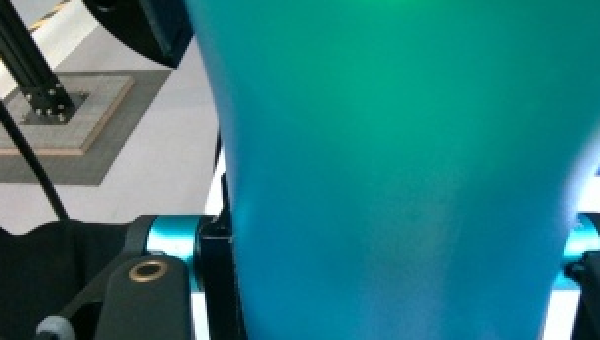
camera-to-bottle at pixel (x=392, y=175) distance (metres) ... 0.05
range the surface at (x=136, y=175) to the bottle at pixel (x=392, y=175) (metres) ... 1.54
the surface at (x=54, y=100) camera distance (metres) ... 1.82
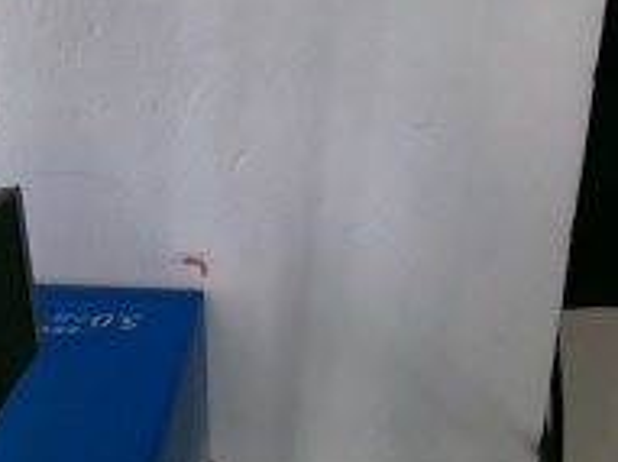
camera-to-blue box at pixel (x=88, y=453) distance (metres) ... 0.19
range the blue box at pixel (x=88, y=453) to the surface at (x=438, y=50) (metres) ... 0.17
the surface at (x=519, y=218) camera distance (metres) ... 0.27
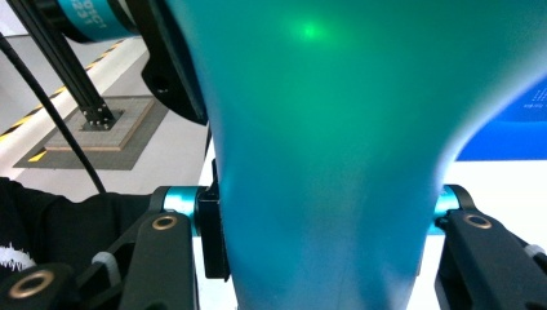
camera-to-blue box at pixel (x=510, y=129) distance (metres) ... 0.21
range the bottle at pixel (x=323, y=162) to the surface at (x=239, y=218) (metres) ... 0.03
the bottle at pixel (x=323, y=162) camera distance (metres) ... 0.05
